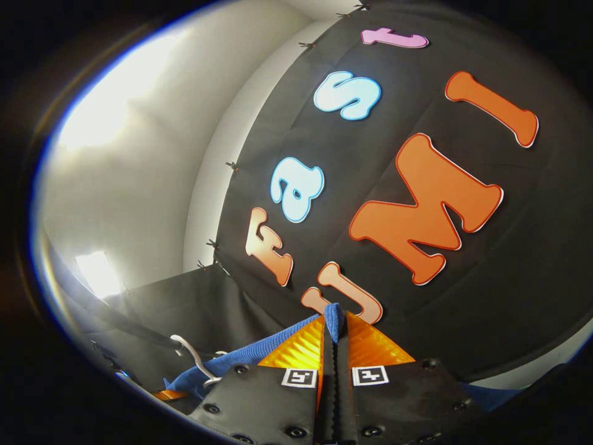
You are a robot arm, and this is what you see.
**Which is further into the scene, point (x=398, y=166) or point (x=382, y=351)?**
point (x=398, y=166)

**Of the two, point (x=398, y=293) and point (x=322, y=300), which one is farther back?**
point (x=322, y=300)

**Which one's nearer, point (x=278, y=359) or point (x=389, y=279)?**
point (x=278, y=359)

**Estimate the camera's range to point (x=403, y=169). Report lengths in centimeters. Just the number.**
45.5

